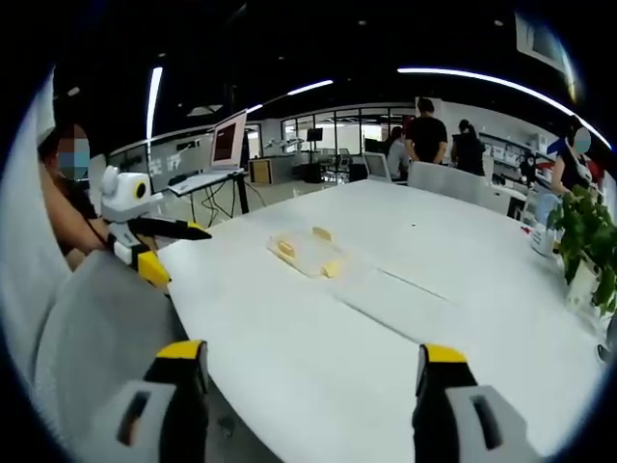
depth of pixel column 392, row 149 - 78 inches.
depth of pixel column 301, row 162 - 185 inches.
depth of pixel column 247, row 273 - 15 inches.
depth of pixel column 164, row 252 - 18 inches.
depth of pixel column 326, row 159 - 180 inches.
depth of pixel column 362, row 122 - 169 inches.
